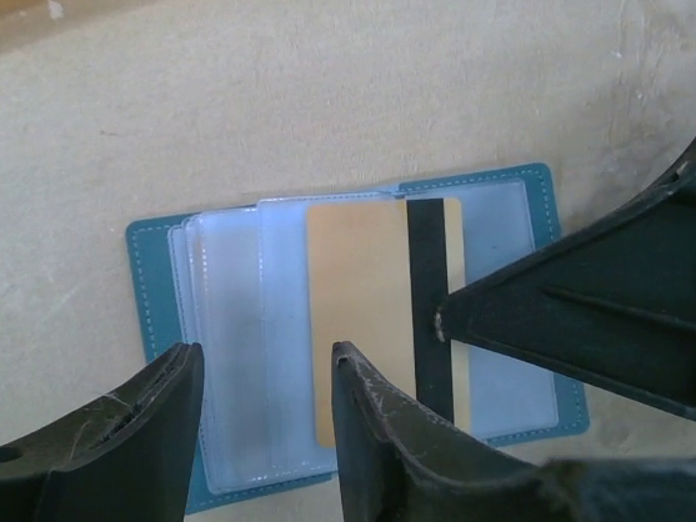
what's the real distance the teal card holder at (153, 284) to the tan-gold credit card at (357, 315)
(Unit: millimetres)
73 mm.
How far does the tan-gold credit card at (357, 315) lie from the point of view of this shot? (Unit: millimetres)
191 mm.
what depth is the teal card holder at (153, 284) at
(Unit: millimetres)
183 mm.
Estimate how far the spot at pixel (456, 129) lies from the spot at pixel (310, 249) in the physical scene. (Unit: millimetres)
79 mm.
